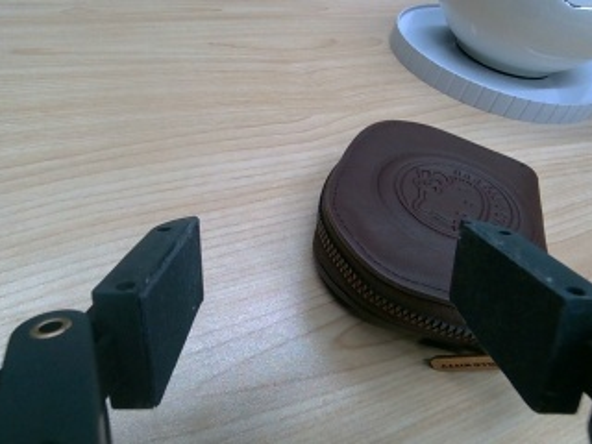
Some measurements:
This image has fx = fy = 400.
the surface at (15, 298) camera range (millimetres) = 134
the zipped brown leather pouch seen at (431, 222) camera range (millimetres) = 148
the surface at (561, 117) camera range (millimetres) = 277
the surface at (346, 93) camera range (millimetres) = 261
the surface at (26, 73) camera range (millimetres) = 219
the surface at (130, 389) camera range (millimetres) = 72
